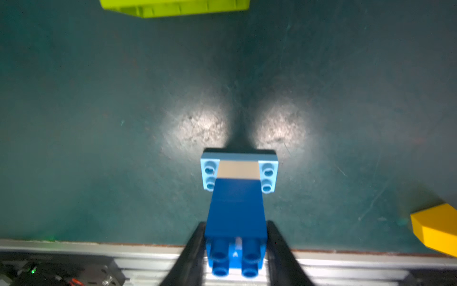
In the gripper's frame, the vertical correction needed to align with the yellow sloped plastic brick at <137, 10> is 4.2 in up.
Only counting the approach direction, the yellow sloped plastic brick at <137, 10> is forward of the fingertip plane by 1.7 in.
